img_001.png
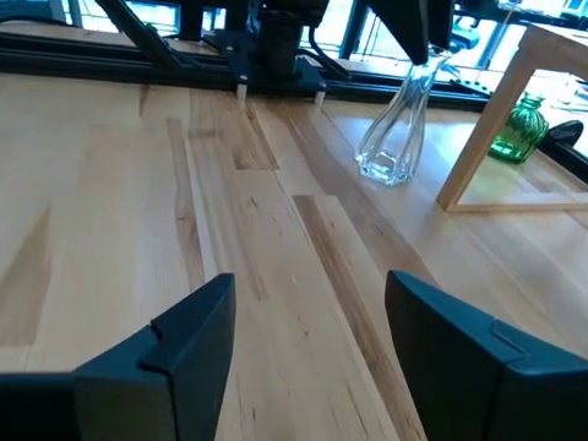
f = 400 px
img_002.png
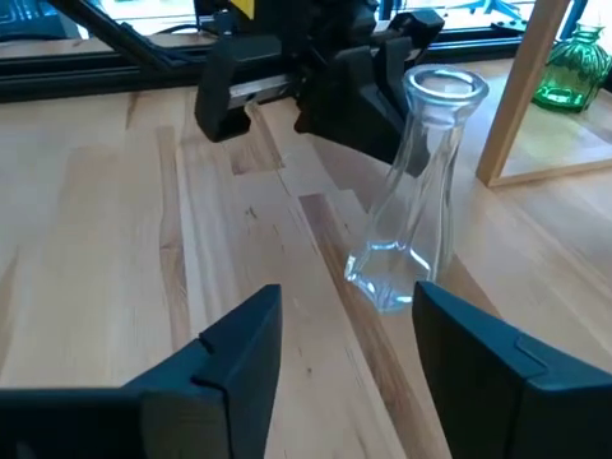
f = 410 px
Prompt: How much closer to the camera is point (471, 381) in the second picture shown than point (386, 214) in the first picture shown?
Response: 29.6 centimeters

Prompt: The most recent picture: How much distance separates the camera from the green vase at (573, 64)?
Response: 42.2 centimeters

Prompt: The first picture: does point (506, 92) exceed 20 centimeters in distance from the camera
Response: yes

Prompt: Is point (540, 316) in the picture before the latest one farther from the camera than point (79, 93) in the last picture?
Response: no

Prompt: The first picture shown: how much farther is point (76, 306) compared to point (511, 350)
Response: 16.0 centimeters

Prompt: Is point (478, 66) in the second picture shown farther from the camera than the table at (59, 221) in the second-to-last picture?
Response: yes

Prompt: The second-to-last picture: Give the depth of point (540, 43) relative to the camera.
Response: 29.7 centimeters

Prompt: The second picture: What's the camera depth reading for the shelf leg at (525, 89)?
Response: 28.0 centimeters

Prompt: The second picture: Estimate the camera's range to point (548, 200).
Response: 32.5 centimeters

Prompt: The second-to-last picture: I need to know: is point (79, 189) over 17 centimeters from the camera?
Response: yes

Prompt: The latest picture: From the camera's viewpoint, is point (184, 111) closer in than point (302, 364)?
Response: no

